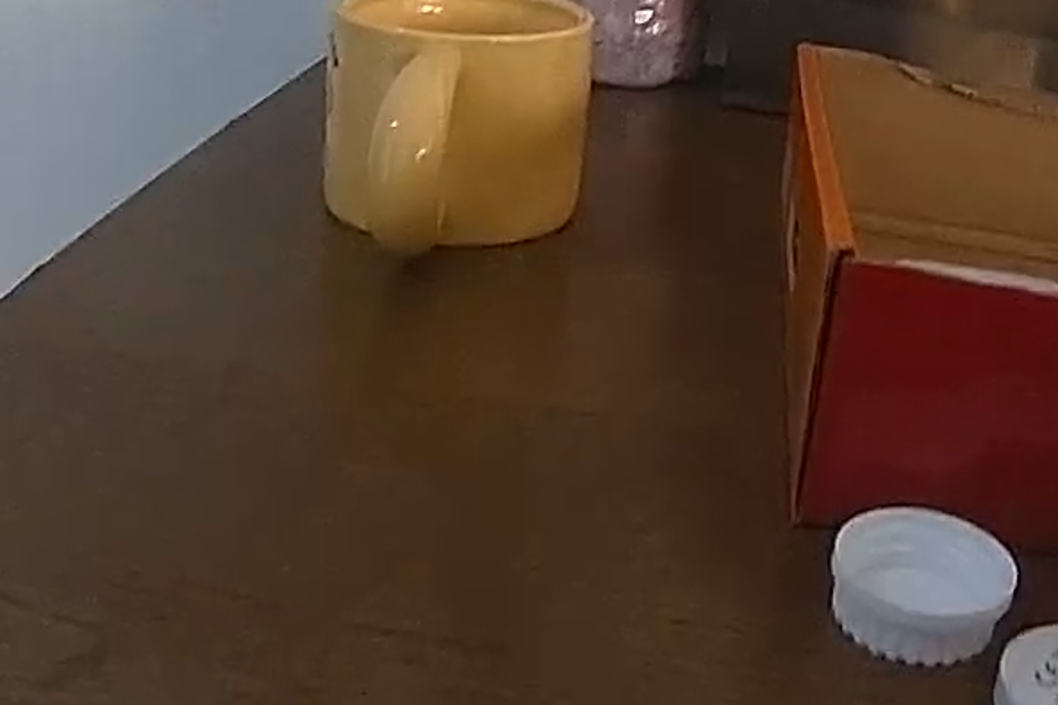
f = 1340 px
Always grabbing the rightmost remaining item in view, which of the small white cap near (923, 589) or the yellow mug gets picked second?
the yellow mug

Suppose the image is rotated so its left edge becomes the top edge. Would the yellow mug be below or above the small white cap near (923, 589)?
above

Pushing a blind up over this picture from the bottom, which disappears first: the small white cap near (923, 589) or the yellow mug?
the small white cap

If a grayscale depth render shows close things white and distant things black, which would be blacker, the yellow mug or the small white cap near (923, 589)?
the yellow mug

Which of the yellow mug or the small white cap near (923, 589) would throw a shadow covering more area if both stood equally far from a single light?
the yellow mug

Applying a synthetic depth-of-field filter focused right near the lens, which would lose less detail, the yellow mug or the small white cap near (923, 589)?
the small white cap

